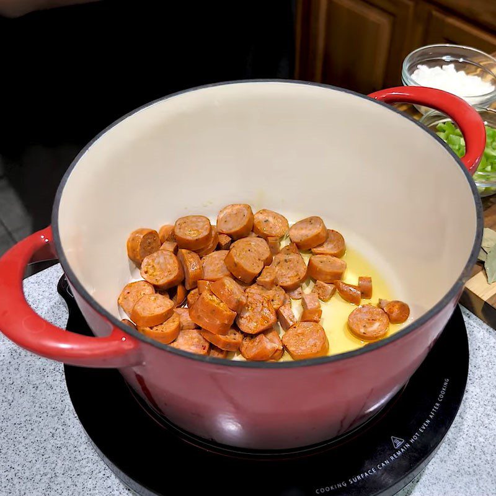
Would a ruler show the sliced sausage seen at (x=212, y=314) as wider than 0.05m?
No.
